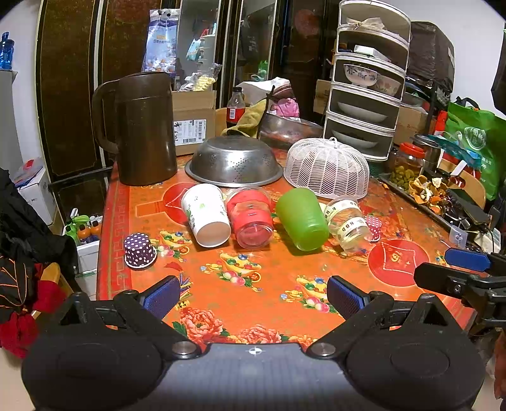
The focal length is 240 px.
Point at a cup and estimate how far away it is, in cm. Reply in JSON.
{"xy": [202, 206], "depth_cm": 33.0}
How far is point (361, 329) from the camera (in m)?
0.067
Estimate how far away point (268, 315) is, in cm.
26.3
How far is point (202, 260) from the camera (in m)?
0.325
